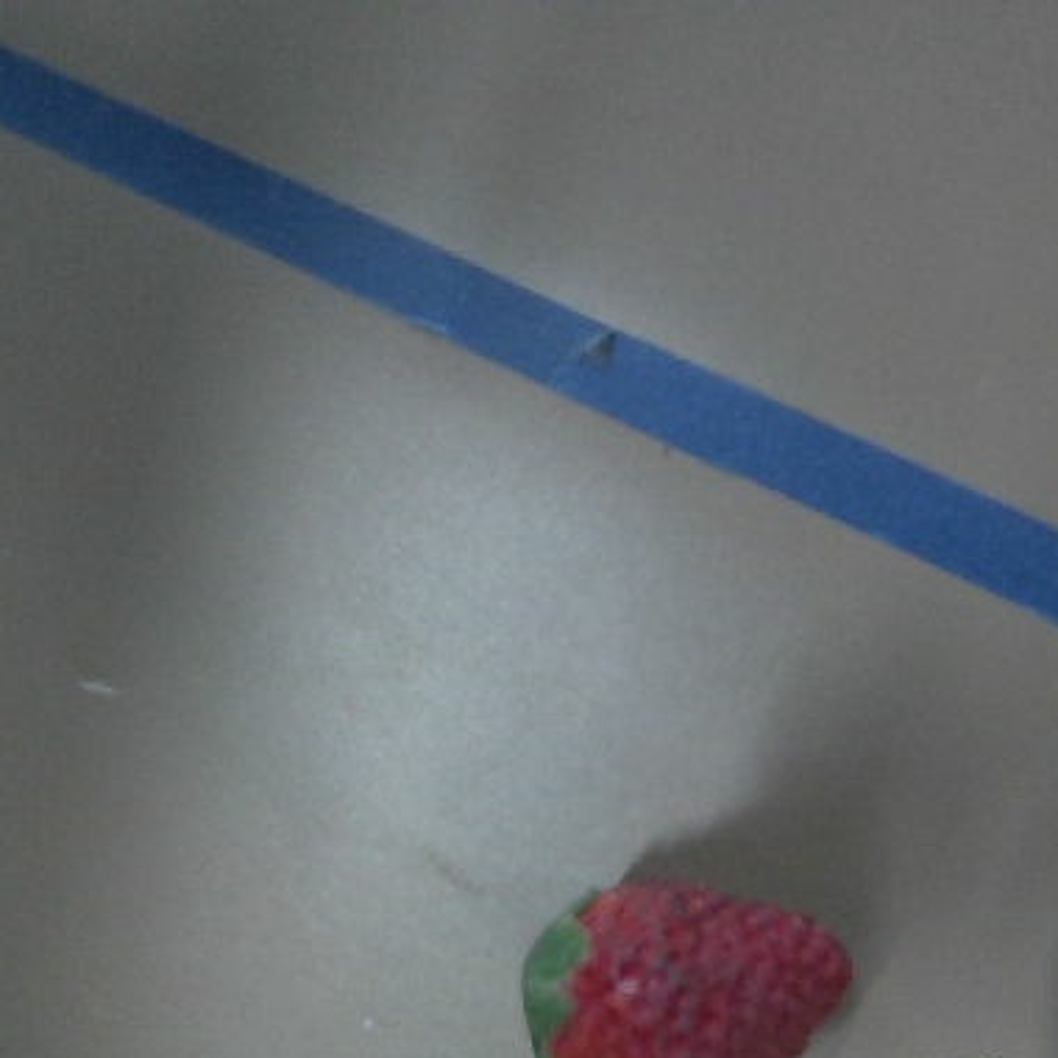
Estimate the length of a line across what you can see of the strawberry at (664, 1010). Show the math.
Physical size ≈ 3.5 cm
Opposite edges: (524, 984), (809, 1037)
Size in the image = √((809 − 524)² + (1037 − 984)²) = 290 px
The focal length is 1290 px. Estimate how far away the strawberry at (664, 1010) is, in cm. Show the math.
Depth = focal length × physical size ÷ size in the image = 1290 × 3.5 ÷ 290 = 15.6 cm
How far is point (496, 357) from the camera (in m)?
0.16
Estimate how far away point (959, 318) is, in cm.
14.4
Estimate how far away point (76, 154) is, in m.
0.17
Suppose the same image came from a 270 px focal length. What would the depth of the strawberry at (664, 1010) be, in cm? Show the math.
Depth = focal length × physical size ÷ size in the image = 270 × 3.5 ÷ 290 = 3.3 cm
